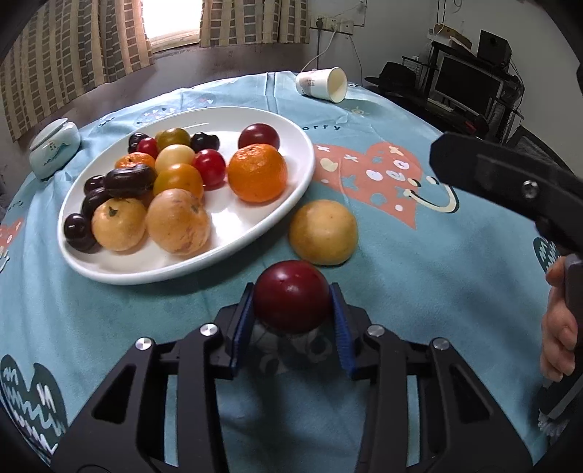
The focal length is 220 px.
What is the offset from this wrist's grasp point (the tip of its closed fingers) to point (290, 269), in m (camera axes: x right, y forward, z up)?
(0.000, -0.028, 0.017)

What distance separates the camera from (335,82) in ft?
1.139

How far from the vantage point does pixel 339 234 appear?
0.432ft

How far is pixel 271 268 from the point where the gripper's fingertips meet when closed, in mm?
31

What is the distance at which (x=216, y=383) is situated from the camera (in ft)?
0.306

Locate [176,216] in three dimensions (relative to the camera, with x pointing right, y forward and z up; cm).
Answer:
(-6.3, 11.2, 0.8)

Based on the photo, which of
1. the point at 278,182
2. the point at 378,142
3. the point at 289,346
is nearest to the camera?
the point at 289,346

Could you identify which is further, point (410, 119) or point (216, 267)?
point (410, 119)

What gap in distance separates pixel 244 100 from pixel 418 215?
325 millimetres

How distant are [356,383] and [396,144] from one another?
0.908 ft

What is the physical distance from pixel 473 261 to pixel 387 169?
0.435ft

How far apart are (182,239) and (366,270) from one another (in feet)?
0.383

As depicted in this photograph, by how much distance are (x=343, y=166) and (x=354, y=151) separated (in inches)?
1.57

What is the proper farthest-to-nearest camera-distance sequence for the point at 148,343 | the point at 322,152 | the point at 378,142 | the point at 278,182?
1. the point at 378,142
2. the point at 322,152
3. the point at 278,182
4. the point at 148,343

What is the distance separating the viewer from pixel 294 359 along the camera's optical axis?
0.349 feet

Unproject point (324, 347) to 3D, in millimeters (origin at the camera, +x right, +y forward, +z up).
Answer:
(18, 111, -65)

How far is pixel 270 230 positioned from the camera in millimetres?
160

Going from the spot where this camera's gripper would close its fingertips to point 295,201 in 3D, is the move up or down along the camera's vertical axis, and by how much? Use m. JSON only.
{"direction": "up", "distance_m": 0.052}

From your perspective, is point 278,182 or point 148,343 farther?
point 278,182

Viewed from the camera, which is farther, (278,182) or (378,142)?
(378,142)

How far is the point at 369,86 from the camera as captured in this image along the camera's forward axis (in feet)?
3.425

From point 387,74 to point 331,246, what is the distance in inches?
47.27

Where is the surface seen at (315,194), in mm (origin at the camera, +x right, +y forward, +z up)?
(20, 188, 30)

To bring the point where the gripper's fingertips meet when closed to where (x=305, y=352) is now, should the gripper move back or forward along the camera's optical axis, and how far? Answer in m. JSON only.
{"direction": "back", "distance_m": 0.021}

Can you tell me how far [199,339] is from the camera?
0.069 m

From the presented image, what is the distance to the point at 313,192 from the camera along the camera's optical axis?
19.1 centimetres

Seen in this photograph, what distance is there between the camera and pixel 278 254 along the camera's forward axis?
148 mm
